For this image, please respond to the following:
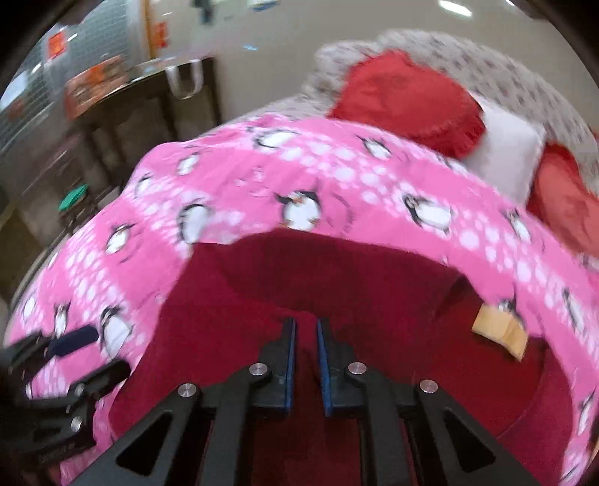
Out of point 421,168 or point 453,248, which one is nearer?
point 453,248

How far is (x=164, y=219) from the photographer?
0.740ft

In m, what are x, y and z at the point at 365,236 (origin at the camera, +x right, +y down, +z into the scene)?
(0.047, -0.021, 0.164)

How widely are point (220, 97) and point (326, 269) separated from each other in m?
1.75

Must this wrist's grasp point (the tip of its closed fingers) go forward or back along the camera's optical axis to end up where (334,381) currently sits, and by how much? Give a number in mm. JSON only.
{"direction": "back", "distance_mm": 58}

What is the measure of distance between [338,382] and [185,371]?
0.10 m

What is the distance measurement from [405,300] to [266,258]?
0.09 metres

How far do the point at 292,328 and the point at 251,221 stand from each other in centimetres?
11.5

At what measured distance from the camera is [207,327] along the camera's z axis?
0.449 feet

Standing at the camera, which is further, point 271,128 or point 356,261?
point 271,128

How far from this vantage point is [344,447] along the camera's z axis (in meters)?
0.09

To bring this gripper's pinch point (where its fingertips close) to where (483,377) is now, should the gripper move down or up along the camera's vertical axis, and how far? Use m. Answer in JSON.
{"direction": "down", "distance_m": 0.026}

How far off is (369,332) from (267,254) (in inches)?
3.06

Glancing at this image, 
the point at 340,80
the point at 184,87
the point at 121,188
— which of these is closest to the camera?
the point at 340,80

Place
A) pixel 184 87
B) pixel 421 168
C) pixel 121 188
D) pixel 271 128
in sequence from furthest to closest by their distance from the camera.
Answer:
pixel 121 188 > pixel 184 87 > pixel 271 128 > pixel 421 168

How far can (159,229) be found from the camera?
0.22 metres

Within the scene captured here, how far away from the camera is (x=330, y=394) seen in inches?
2.58

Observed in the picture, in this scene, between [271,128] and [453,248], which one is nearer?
[453,248]

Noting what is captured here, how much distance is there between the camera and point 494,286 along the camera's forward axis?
121 millimetres

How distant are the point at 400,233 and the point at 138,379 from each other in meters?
0.22

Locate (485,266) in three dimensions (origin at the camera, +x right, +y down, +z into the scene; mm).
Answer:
(137, 1, 132)

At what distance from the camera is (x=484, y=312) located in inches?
4.15

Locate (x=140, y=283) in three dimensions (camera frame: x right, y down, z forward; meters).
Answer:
(-0.159, 0.017, 0.189)

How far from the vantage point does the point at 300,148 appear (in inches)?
8.82

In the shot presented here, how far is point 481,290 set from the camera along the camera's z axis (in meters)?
0.12

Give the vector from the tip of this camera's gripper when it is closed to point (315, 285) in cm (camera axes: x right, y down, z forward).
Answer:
(0.7, -2.5, 0.6)

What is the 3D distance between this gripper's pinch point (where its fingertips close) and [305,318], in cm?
0.7
